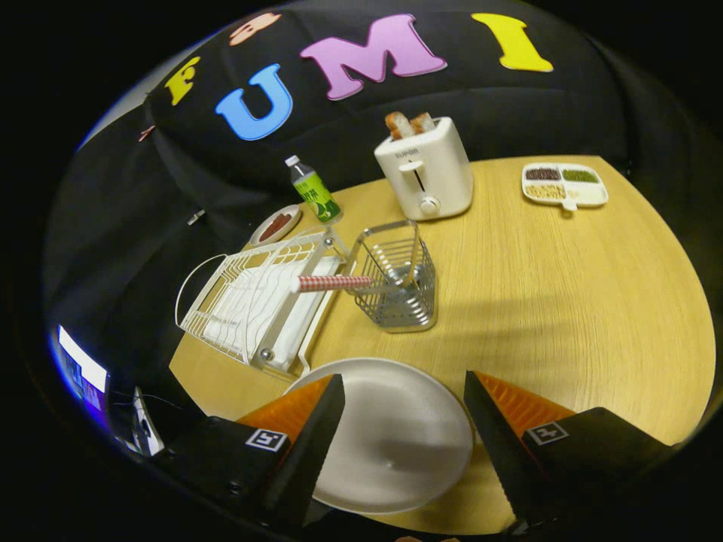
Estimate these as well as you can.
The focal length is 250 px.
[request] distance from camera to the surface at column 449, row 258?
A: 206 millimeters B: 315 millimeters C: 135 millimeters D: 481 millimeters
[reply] B: 315 millimeters
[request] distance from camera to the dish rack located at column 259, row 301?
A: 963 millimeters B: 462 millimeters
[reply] B: 462 millimeters
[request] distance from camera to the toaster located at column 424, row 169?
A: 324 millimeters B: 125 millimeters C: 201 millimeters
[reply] A: 324 millimeters
